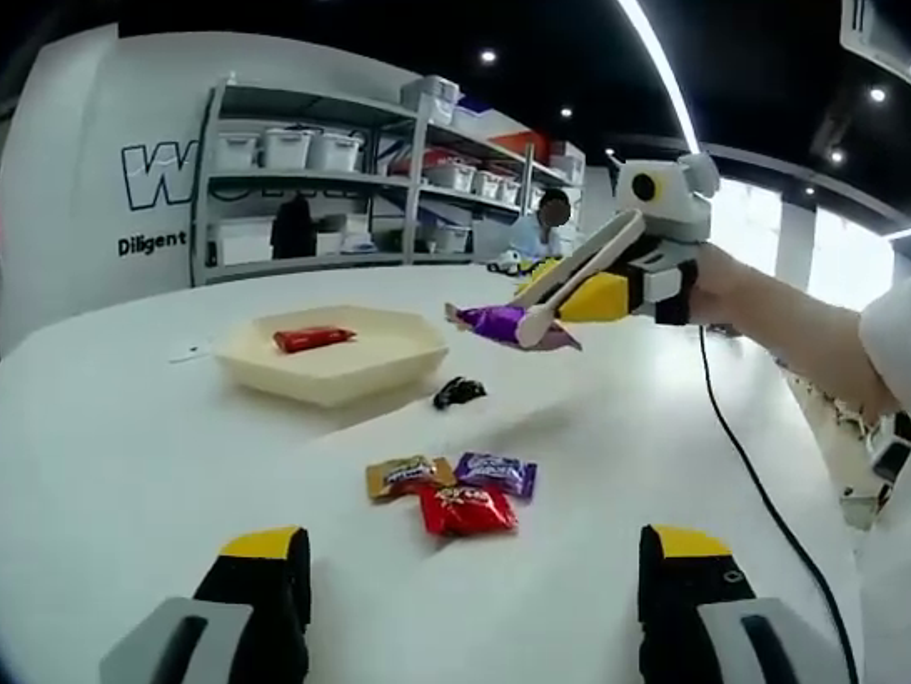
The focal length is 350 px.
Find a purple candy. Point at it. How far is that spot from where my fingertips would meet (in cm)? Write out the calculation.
Where the fingertips would meet: pixel (466, 515), depth ≈ 12.4 cm
Purple candy: pixel (483, 469), depth ≈ 18.4 cm
Ahead = object depth - fingertip depth = 18.4 - 12.4 = 6.0 cm
Right of the fingertips ≈ 0.8 cm
Down from the fingertips ≈ -0.2 cm
Distance = √(ahead² + right² + down²) = √(6.0² + 0.8² + (-0.2)²) = 6.1 cm
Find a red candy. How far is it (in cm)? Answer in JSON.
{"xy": [459, 509], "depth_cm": 15.0}
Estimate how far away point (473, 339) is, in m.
0.435
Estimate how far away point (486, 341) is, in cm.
43.4
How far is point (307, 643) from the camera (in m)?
0.087
